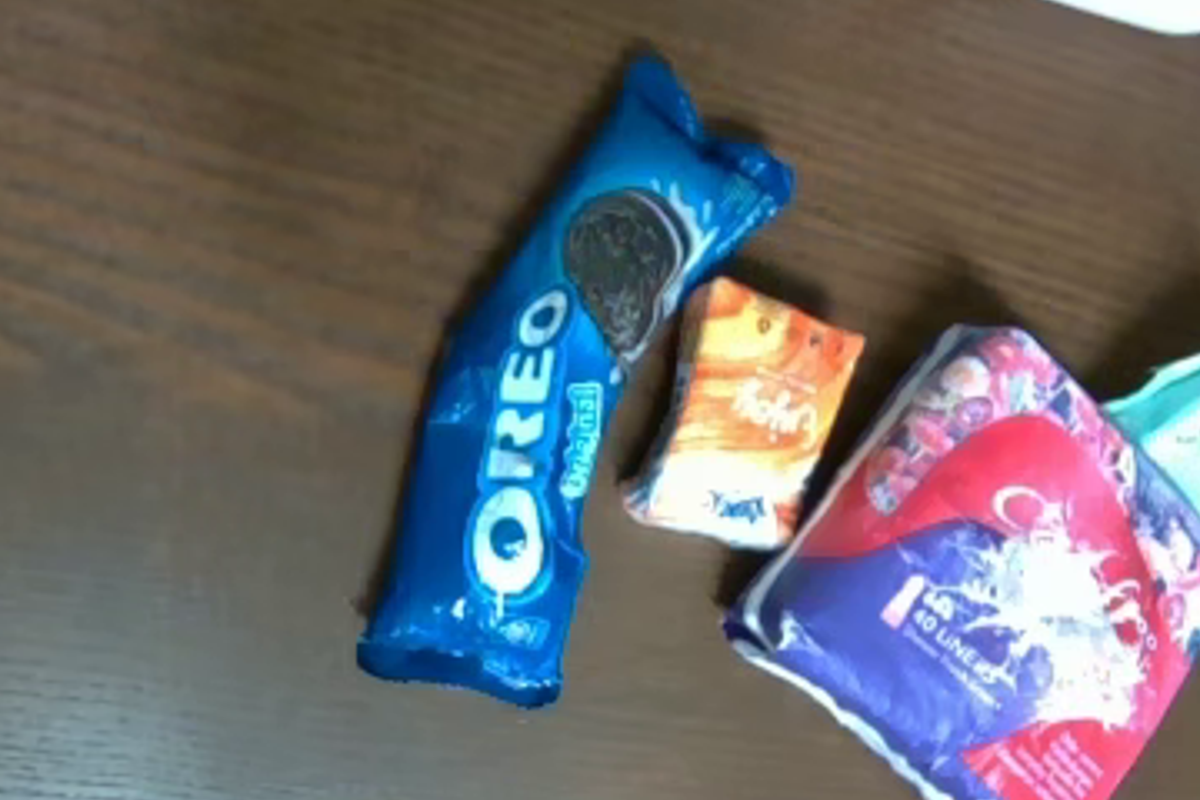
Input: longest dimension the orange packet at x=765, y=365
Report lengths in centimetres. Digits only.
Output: 7.1
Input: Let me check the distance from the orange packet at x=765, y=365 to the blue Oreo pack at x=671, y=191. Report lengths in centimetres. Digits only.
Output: 5.6
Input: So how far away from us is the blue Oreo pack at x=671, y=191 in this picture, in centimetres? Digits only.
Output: 30.6
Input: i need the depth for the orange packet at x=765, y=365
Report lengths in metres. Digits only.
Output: 0.316
